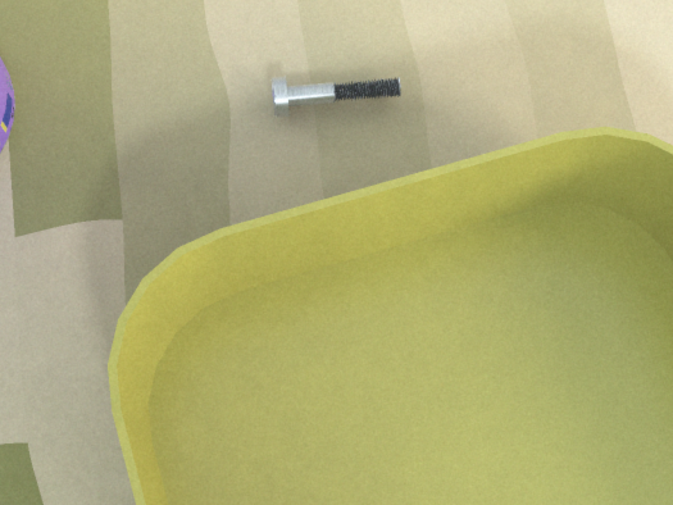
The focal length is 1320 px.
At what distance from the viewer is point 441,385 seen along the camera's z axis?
48.1cm

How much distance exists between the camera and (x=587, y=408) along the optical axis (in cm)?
47.9

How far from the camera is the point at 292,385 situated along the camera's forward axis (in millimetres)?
481

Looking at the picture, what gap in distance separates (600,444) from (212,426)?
14.1 centimetres

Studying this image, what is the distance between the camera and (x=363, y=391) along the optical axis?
0.481 metres

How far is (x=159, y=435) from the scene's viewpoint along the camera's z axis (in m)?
0.476

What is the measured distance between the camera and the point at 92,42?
1.713ft

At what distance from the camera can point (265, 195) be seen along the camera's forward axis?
50.5 centimetres

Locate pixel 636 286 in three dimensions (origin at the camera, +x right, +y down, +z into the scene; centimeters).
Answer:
(11.3, 1.3, 49.1)

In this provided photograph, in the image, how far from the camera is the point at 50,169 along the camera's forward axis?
1.665 ft

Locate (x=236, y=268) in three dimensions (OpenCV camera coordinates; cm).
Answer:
(-3.5, 0.6, 46.2)

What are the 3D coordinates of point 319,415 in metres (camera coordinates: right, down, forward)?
(-0.006, 0.059, 0.478)

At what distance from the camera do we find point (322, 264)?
0.490m
